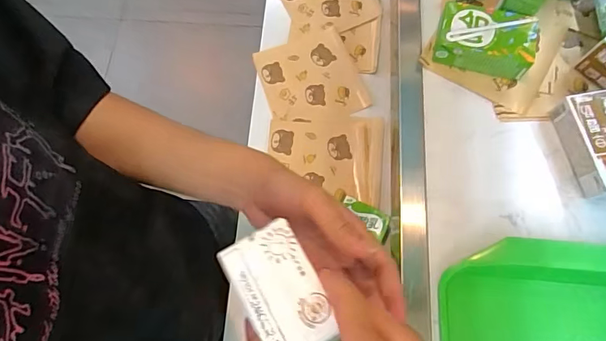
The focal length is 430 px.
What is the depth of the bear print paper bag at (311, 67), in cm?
66.1
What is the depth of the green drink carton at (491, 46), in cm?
52.1
